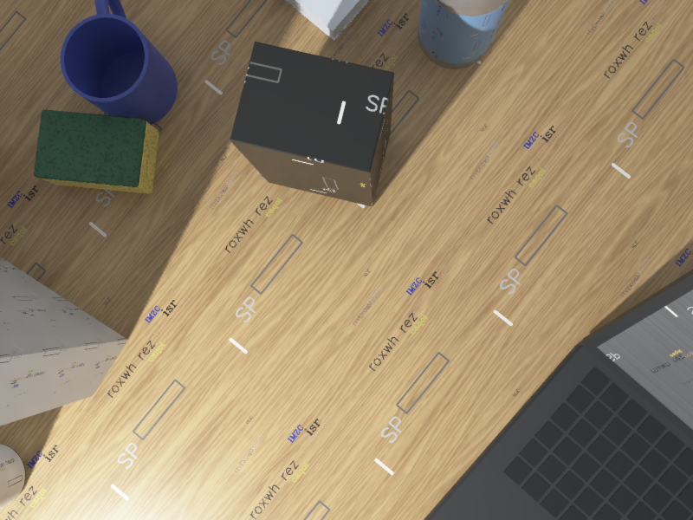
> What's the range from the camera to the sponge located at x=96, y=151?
Estimated at 22.6 inches.
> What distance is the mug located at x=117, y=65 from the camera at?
It's roughly 24.3 inches from the lens.
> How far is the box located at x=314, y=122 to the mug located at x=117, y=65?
That's roughly 10.2 inches.
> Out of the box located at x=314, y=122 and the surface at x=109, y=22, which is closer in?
That's the box located at x=314, y=122.
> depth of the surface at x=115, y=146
The camera is 22.6 inches from the surface at x=115, y=146.
